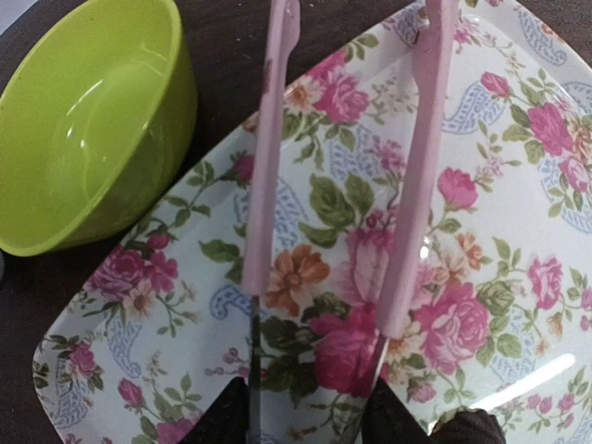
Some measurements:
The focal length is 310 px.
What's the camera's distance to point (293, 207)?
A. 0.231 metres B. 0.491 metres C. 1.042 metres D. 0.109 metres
D
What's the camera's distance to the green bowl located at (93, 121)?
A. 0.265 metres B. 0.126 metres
B
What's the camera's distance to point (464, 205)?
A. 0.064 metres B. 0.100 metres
B
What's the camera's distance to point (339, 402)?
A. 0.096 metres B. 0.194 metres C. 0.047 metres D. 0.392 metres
A
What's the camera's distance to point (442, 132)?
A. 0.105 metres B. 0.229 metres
A
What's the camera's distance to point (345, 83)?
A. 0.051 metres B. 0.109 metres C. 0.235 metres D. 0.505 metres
B
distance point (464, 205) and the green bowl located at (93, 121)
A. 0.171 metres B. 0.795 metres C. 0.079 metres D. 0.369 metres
A
